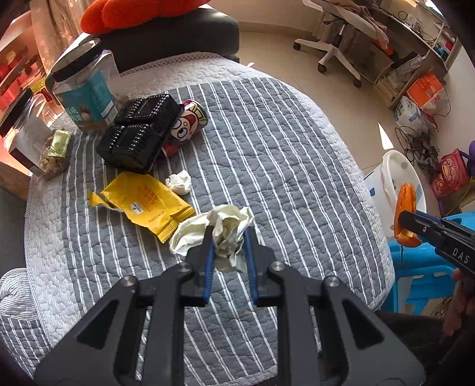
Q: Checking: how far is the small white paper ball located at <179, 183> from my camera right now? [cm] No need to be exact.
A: From the lens, the small white paper ball located at <179, 183> is about 23 centimeters away.
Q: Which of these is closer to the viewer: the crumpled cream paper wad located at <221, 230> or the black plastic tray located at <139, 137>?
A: Checking the crumpled cream paper wad located at <221, 230> against the black plastic tray located at <139, 137>, the one with less depth is the crumpled cream paper wad.
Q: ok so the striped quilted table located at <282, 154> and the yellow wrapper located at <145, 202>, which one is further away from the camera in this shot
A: Comparing the yellow wrapper located at <145, 202> and the striped quilted table located at <282, 154>, the more distant object is the striped quilted table.
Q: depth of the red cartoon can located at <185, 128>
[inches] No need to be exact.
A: The red cartoon can located at <185, 128> appears at a camera distance of 9 inches.
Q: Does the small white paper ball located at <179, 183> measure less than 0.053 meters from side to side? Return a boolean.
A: True
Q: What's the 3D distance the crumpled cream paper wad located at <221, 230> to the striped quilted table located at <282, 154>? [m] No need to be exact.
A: Taking depth into account, the crumpled cream paper wad located at <221, 230> and the striped quilted table located at <282, 154> are 0.20 meters apart.
